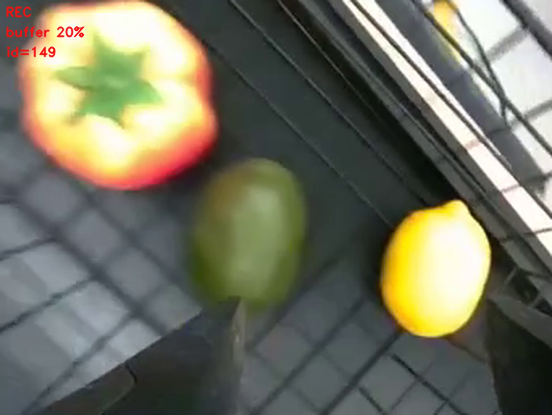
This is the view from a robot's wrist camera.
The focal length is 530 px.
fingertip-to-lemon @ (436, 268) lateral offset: Right by 4 cm.
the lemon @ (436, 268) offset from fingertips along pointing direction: 14 cm.
